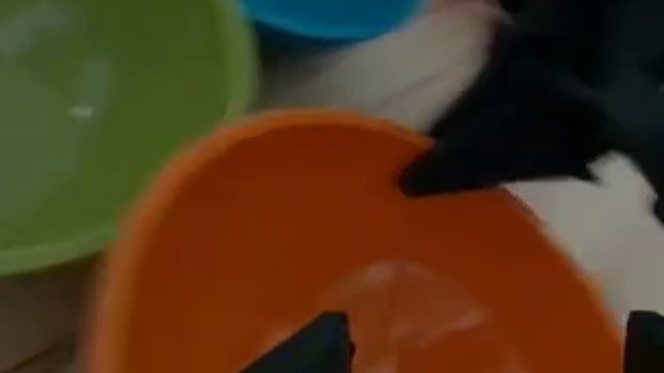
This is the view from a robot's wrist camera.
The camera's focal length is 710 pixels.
distance from the surface at (29, 343) to the surface at (53, 107): 10 cm
distance from the surface at (246, 50) to the surface at (437, 345): 15 cm
distance from the surface at (539, 83) to the surface at (81, 291): 20 cm
the surface at (437, 345) z-depth: 31 cm
estimated depth of the surface at (539, 83): 25 cm
